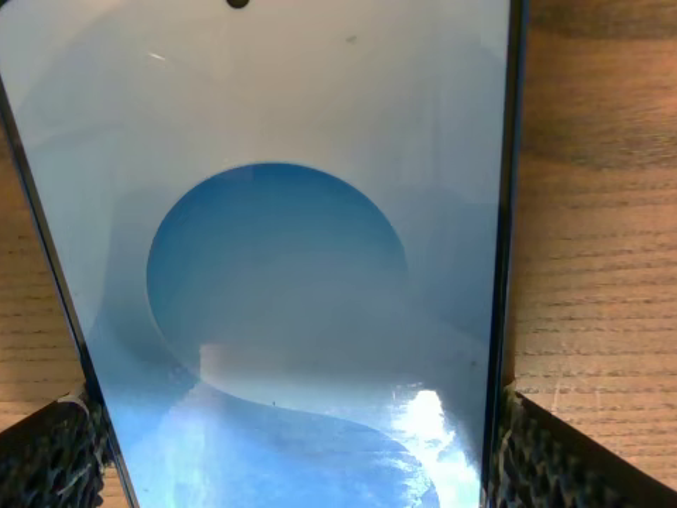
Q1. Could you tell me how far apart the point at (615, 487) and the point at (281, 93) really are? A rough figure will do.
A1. Roughly 7cm

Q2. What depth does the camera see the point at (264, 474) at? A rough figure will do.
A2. Roughly 9cm

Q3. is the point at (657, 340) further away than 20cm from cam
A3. No

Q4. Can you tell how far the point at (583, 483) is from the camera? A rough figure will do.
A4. Roughly 7cm

